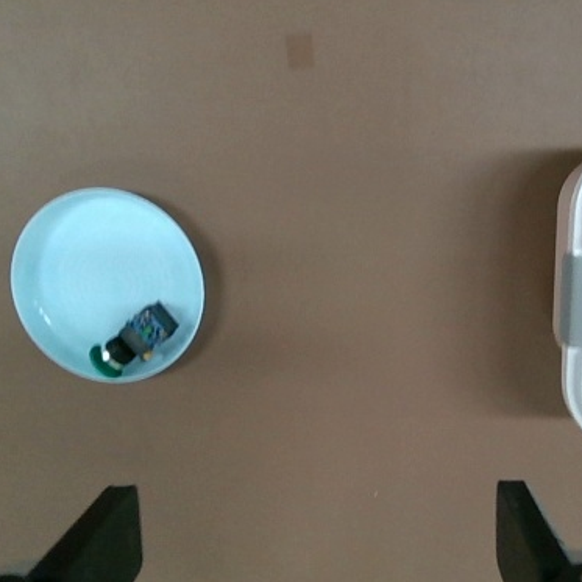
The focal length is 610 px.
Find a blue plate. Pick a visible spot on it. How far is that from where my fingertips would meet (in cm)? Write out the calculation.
Where the fingertips would meet: pixel (322, 495), depth ≈ 16.4 cm
Blue plate: pixel (61, 278), depth ≈ 58.1 cm
Forward = object depth - fingertip depth = 58.1 - 16.4 = 41.7 cm
Right of the fingertips ≈ -27.9 cm
Down from the fingertips ≈ -5.1 cm
Straight-line distance = √(forward² + right² + down²) = √(41.7² + (-27.9)² + (-5.1)²) = 50.4 cm
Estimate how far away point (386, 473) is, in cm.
60.7
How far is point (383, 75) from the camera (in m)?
0.534
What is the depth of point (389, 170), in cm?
54.9
